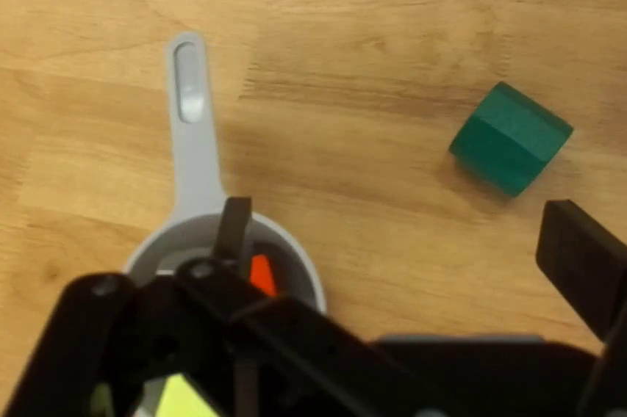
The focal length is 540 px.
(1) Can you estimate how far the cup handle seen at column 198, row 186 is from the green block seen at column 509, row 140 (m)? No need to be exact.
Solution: 0.13 metres
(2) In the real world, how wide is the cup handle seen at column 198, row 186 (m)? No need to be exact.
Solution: 0.02 metres
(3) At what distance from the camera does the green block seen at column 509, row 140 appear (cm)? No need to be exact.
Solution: 23 centimetres
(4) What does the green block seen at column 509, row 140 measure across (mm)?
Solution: 36 millimetres
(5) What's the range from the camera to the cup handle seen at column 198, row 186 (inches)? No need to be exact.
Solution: 9 inches
